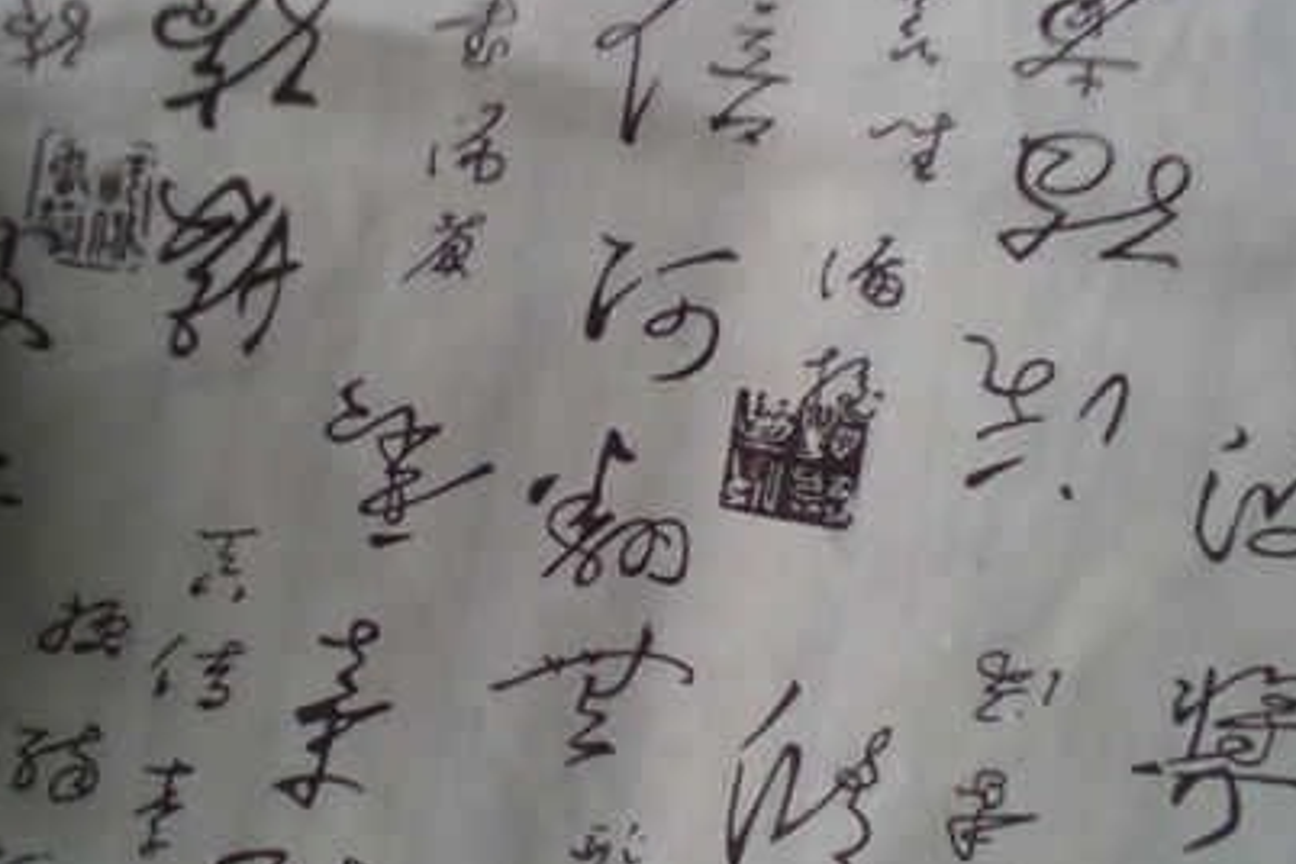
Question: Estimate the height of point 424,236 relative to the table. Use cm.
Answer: 0.0 centimeters

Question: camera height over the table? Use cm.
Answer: 33.9 centimeters

